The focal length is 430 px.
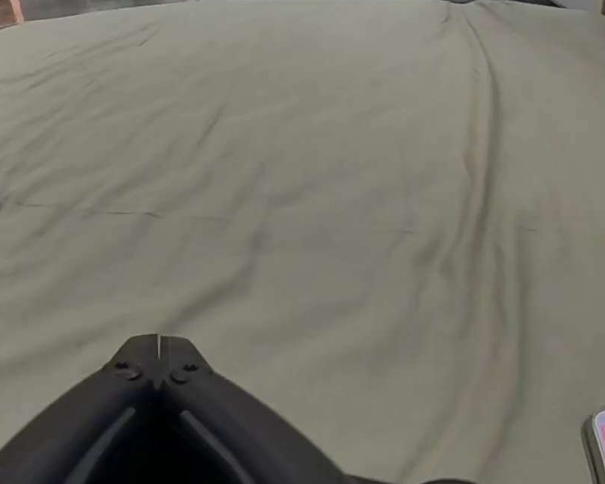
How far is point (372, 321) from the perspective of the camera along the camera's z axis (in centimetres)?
27.3

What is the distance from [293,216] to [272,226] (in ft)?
0.07

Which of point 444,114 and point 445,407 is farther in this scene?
point 444,114

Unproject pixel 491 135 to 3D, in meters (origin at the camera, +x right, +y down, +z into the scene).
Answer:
(0.210, -0.102, 0.438)

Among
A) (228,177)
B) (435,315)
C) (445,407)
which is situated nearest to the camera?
(445,407)

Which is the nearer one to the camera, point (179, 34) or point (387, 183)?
point (387, 183)

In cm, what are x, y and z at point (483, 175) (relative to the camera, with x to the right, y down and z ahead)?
(17.2, -5.4, 38.7)

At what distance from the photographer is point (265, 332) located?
26.3cm

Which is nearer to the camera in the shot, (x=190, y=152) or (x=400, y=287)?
(x=400, y=287)

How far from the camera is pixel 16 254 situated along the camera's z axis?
288 mm

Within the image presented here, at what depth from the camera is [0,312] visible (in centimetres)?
24.8

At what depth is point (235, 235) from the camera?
0.32m

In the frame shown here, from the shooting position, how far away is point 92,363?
23.3 cm

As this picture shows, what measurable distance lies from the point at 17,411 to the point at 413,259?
276mm

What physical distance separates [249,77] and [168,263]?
1.107 ft

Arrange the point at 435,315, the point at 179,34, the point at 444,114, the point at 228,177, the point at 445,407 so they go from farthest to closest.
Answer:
the point at 179,34 > the point at 444,114 > the point at 228,177 > the point at 435,315 > the point at 445,407

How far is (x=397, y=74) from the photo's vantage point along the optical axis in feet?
1.81

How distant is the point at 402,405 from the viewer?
23.3cm

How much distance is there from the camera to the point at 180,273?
0.959 feet

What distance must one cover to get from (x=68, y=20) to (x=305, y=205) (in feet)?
3.10

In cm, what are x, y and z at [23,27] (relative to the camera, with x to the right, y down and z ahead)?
(-72.4, -57.4, 86.9)

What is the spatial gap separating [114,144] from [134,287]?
0.21 metres

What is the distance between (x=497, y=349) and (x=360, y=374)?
3.59 inches
